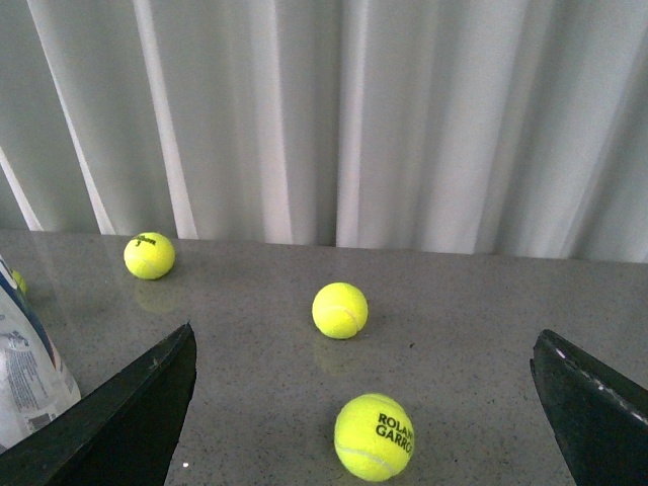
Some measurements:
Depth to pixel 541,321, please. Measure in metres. approximately 0.530 m
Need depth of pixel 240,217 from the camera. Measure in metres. approximately 0.714 m
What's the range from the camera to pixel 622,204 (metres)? approximately 0.645 m
